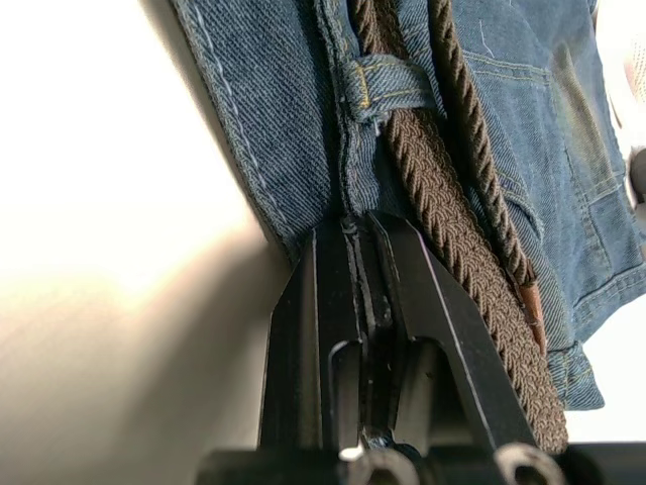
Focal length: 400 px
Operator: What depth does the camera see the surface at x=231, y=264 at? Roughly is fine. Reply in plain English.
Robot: Measured from the camera, the surface at x=231, y=264 is 3 inches away.
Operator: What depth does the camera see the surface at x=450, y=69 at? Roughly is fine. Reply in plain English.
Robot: Measured from the camera, the surface at x=450, y=69 is 4 inches away.
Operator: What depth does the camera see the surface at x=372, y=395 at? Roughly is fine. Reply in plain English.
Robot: Measured from the camera, the surface at x=372, y=395 is 3 inches away.
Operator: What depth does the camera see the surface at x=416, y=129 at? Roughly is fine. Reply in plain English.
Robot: Measured from the camera, the surface at x=416, y=129 is 4 inches away.
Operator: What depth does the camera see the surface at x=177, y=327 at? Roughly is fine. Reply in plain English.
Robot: Measured from the camera, the surface at x=177, y=327 is 3 inches away.
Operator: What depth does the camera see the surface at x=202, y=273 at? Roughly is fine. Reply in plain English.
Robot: Measured from the camera, the surface at x=202, y=273 is 3 inches away.
